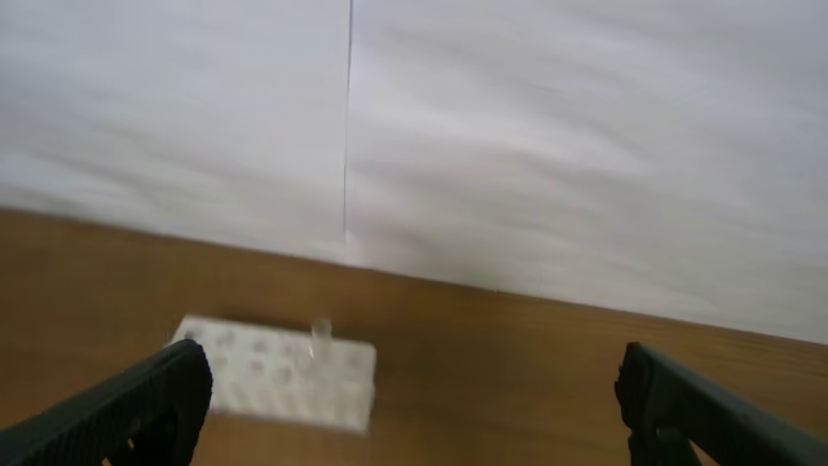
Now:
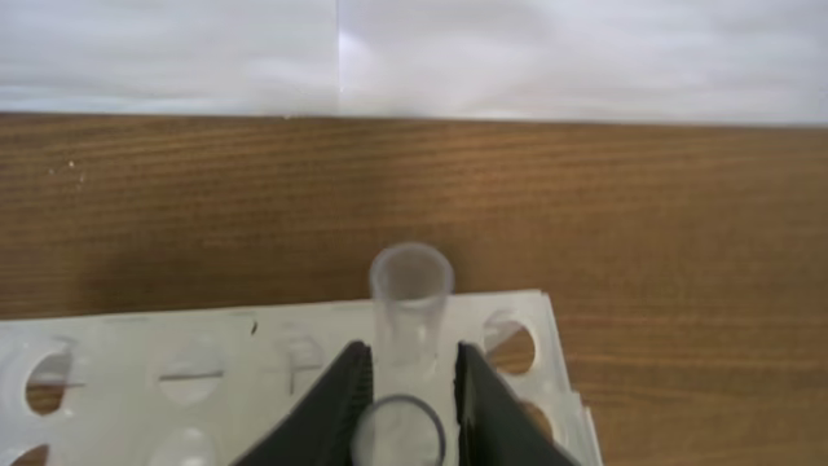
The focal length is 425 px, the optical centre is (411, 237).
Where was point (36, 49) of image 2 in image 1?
[222, 222]
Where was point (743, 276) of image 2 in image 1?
[527, 381]
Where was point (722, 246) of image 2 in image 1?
[522, 364]
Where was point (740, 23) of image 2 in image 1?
[528, 255]
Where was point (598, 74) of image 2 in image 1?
[467, 265]
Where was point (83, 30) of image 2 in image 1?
[243, 219]
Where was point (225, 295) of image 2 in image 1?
hidden
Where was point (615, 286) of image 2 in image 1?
[453, 372]
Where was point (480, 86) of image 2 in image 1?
[410, 262]
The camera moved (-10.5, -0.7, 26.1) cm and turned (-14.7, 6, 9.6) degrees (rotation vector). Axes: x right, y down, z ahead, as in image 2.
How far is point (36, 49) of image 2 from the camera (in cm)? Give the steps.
In image 1: (222, 222)
Lens distortion: small
Corrected for the turn = (222, 222) rotated by (14.7, -6, -9.6) degrees = (149, 145)
Shift in x = 149 − 36 = 113 px
Pixels from centre = 149 − 411 = -262 px
Depth = (focal length × move right − pixels from centre × move ahead) / shift = (425 × (-10.5) − (-262) × 26.1) / 113 = (-4462.5 − (-6838.2)) / 113 = 2375.7 / 113 = 21.0 cm
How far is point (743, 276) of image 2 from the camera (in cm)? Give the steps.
In image 1: (527, 381)
Lens distortion: small
Corrected for the turn = (527, 381) rotated by (14.7, -6, -9.6) degrees = (488, 249)
Shift in x = 488 − 743 = -255 px
Pixels from centre = 488 − 411 = 77 px
Depth = (focal length × move right − pixels from centre × move ahead) / shift = (425 × (-10.5) − 77 × 26.1) / (-255) = (-4462.5 − 2009.7) / (-255) = -6472.2 / (-255) = 25.4 cm
